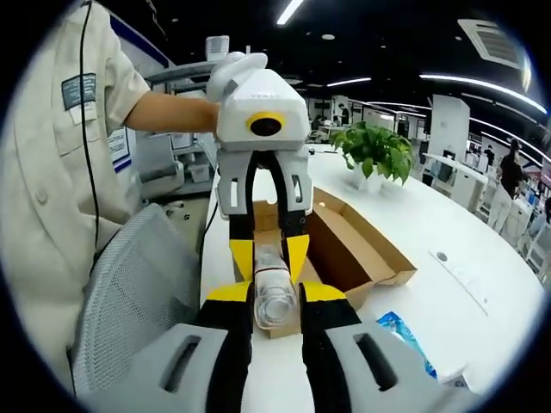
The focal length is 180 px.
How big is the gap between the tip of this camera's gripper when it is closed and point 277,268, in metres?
0.013

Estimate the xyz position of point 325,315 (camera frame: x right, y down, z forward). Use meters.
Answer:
(0.022, 0.050, 0.068)

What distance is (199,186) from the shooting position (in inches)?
90.87

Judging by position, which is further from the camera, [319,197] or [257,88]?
[319,197]

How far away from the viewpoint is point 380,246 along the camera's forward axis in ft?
1.196

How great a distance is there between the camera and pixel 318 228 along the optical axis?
14.57 inches

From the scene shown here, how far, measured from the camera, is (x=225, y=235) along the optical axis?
455 millimetres

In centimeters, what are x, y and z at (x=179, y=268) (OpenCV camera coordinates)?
(-19.4, 13.1, 30.9)

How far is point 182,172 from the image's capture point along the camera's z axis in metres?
1.833

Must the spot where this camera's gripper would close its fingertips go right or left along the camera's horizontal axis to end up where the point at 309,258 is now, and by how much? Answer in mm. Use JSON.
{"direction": "right", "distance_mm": 61}

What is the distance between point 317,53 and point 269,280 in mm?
4669

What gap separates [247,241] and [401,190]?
0.869 meters

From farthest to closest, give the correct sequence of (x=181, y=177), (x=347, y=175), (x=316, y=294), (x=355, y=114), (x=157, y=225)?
1. (x=355, y=114)
2. (x=181, y=177)
3. (x=347, y=175)
4. (x=157, y=225)
5. (x=316, y=294)

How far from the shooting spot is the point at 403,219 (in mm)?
508

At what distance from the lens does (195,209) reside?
208.6cm

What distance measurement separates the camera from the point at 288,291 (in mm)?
107

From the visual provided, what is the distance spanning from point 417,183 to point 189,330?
1183mm

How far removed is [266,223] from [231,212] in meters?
0.308

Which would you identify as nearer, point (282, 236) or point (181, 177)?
point (282, 236)

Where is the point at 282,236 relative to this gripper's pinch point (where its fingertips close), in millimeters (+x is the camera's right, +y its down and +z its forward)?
(-6, -26, 33)

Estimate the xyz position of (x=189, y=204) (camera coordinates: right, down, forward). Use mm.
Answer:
(-1135, 15, 2191)

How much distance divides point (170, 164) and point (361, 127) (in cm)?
195.4

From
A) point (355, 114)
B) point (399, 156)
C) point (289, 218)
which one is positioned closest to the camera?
point (289, 218)

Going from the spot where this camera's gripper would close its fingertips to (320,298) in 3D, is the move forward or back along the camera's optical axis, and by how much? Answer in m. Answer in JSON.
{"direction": "back", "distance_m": 0.045}

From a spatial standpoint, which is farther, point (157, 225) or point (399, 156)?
point (399, 156)

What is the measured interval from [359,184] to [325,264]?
0.504 meters

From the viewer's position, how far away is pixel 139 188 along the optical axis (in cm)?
163.3
